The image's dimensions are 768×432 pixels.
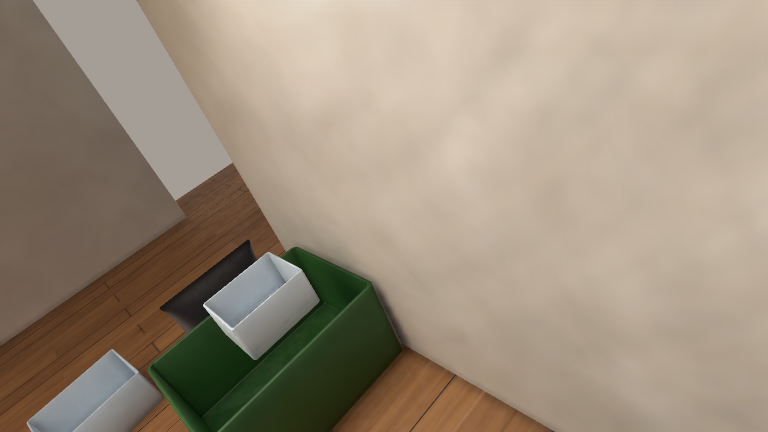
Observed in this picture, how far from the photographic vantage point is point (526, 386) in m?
1.402

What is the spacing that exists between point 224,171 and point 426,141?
354.9 cm

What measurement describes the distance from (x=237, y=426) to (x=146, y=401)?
909 millimetres

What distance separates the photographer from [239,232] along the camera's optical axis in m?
3.197

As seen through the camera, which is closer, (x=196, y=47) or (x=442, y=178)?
(x=442, y=178)

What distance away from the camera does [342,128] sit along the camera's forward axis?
1.224m

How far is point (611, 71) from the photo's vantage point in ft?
2.115

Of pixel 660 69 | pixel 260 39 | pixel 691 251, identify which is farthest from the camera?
pixel 260 39

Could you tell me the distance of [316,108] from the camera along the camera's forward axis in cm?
125.3

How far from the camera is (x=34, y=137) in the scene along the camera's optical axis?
2947mm

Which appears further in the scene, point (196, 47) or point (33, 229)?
point (33, 229)

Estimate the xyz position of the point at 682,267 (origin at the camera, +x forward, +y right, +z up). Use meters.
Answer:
(0.761, 0.483, -0.083)

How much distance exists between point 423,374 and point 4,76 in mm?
2972

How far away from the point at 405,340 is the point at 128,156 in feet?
8.369

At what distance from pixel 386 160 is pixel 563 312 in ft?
1.788

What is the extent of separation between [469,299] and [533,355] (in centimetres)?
22.1

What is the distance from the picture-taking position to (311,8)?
3.311 feet

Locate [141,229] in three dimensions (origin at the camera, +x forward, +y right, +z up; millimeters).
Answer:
(3488, -1799, -100)

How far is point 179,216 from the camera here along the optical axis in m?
3.656

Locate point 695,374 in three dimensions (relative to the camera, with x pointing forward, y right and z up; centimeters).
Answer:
(88.9, 58.9, -30.0)

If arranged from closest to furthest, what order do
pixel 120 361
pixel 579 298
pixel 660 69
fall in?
1. pixel 660 69
2. pixel 579 298
3. pixel 120 361

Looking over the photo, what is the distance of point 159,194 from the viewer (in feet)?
11.556

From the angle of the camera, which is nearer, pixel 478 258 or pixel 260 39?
pixel 478 258
